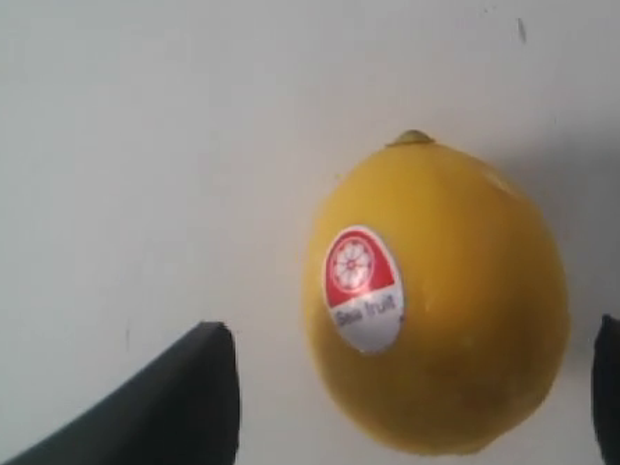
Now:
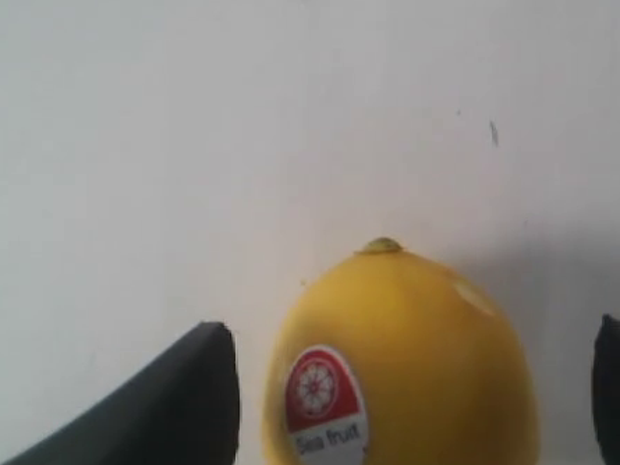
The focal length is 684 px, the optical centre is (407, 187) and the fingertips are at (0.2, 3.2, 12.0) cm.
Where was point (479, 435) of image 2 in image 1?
[511, 308]
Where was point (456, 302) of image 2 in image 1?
[485, 188]
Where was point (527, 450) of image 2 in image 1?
[557, 324]
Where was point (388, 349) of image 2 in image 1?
[420, 228]
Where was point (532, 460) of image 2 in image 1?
[563, 332]
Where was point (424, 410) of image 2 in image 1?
[456, 283]
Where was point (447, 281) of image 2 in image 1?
[477, 171]
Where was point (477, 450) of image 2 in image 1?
[508, 322]
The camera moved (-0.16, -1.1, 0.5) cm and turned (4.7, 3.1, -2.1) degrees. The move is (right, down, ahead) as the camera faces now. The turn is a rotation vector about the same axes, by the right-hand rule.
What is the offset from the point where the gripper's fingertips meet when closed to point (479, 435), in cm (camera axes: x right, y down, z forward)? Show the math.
Same point in image 1: (511, 308)
Lens distortion: small
With the camera's turn undone = (511, 308) rotated by (-4.7, -3.1, 2.1) degrees = (469, 369)
Shift in y = 369 - 435 = -66 px
Pixels from centre = 369 - 187 = 182 px
Depth = (focal length * move down - pixels from centre * move ahead) / shift = (684 * (-1.1) - 182 * 0.5) / (-66) = (-752.4 - 91) / (-66) = -843.4 / (-66) = 12.8 cm
Right of the camera = (x - centre x) * depth / focal length = (479 - 407) * 12.8 / 684 = 1.3 cm
Down from the camera = (y - centre y) * depth / focal length = (435 - 187) * 12.8 / 684 = 4.6 cm
From the fingertips = (right, down, depth) - fingertips = (1.3, 4.6, 12.8) - (0.2, 3.2, 12.0) = (1.1, 1.4, 0.8) cm
If I closed now, would that point be between the fingertips? maybe
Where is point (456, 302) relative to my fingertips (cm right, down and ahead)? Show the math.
Same point in image 1: (485, 188)
Lens distortion: small
With the camera's turn undone = (485, 188) rotated by (-4.7, -3.1, 2.1) degrees = (447, 246)
Shift in y = 246 - 302 = -56 px
Pixels from centre = 246 - 187 = 59 px
Depth = (focal length * move down - pixels from centre * move ahead) / shift = (684 * (-1.1) - 59 * 0.5) / (-56) = (-752.4 - 29.5) / (-56) = -781.9 / (-56) = 14.0 cm
Right of the camera = (x - centre x) * depth / focal length = (456 - 407) * 14.0 / 684 = 1.0 cm
Down from the camera = (y - centre y) * depth / focal length = (302 - 187) * 14.0 / 684 = 2.4 cm
From the fingertips = (right, down, depth) - fingertips = (1.0, 2.4, 14.0) - (0.2, 3.2, 12.0) = (0.8, -0.8, 2.0) cm
If I closed now, would that point be between the fingertips? no
